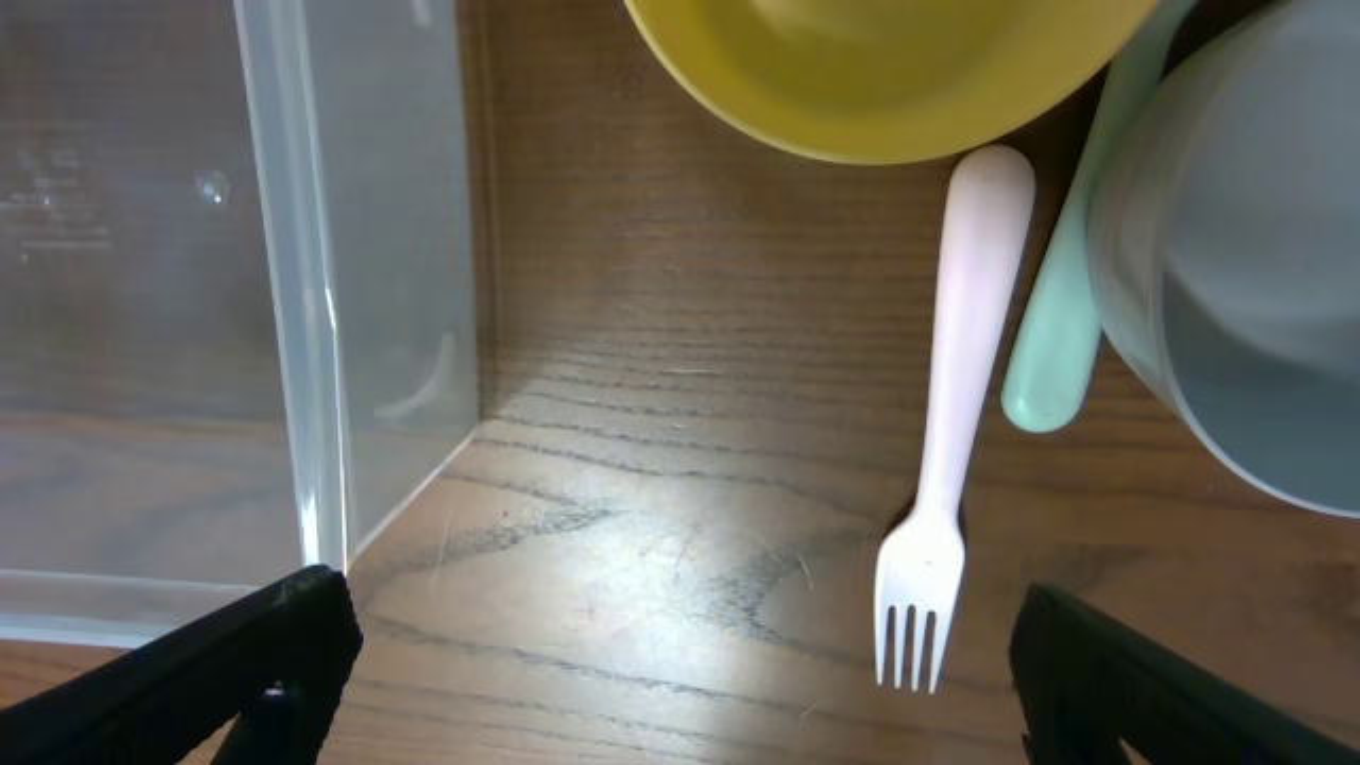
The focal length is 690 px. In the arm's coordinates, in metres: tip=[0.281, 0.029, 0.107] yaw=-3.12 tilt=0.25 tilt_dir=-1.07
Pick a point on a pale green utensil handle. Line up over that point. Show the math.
Pale green utensil handle: pixel (1059, 326)
Going straight down, the gripper lands at: (721, 411)
Offset right in the picture ≈ 0.091 m
Offset up in the picture ≈ 0.030 m
Picture right, in the arm's axes = (cos(yaw), sin(yaw)) = (cos(-3.12), sin(-3.12)) = (-1.000, -0.022)
Picture up, in the arm's axes = (-sin(yaw), cos(yaw)) = (0.022, -1.000)
Move = offset right × picture right + offset up × picture up = 0.091 × (-1.000, -0.022) + 0.030 × (0.022, -1.000) = (-0.090, -0.032) m
Goal = tip + move = (0.281, 0.029) + (-0.090, -0.032) = (0.191, -0.003) m
Distance to move = √((-0.090)² + (-0.032)²) = 0.096 m
Lined up already (within 0.02 m)? 0.096 ≥ 0.02, so no
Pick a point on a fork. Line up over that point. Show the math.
Fork: pixel (919, 574)
Going straight down, the gripper lands at: (721, 411)
Offset right in the picture ≈ 0.061 m
Offset up in the picture ≈ -0.048 m
Picture right, in the arm's axes = (cos(yaw), sin(yaw)) = (cos(-3.12), sin(-3.12)) = (-1.000, -0.022)
Picture up, in the arm's axes = (-sin(yaw), cos(yaw)) = (0.022, -1.000)
Move = offset right × picture right + offset up × picture up = 0.061 × (-1.000, -0.022) + (-0.048) × (0.022, -1.000) = (-0.062, 0.047) m
Goal = tip + move = (0.281, 0.029) + (-0.062, 0.047) = (0.219, 0.076) m
Distance to move = √((-0.062)² + 0.047²) = 0.078 m
Lined up already (within 0.02 m)? 0.078 ≥ 0.02, so no
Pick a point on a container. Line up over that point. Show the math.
Container: pixel (239, 360)
Going straight down, the gripper lands at: (721, 411)
Offset right in the picture ≈ -0.162 m
Offset up in the picture ≈ 0.012 m
Picture right, in the arm's axes = (cos(yaw), sin(yaw)) = (cos(-3.12), sin(-3.12)) = (-1.000, -0.022)
Picture up, in the arm's axes = (-sin(yaw), cos(yaw)) = (0.022, -1.000)
Move = offset right × picture right + offset up × picture up = -0.162 × (-1.000, -0.022) + 0.012 × (0.022, -1.000) = (0.162, -0.008) m
Goal = tip + move = (0.281, 0.029) + (0.162, -0.008) = (0.443, 0.021) m
Distance to move = √(0.162² + (-0.008)²) = 0.162 m
Lined up already (within 0.02 m)? 0.162 ≥ 0.02, so no
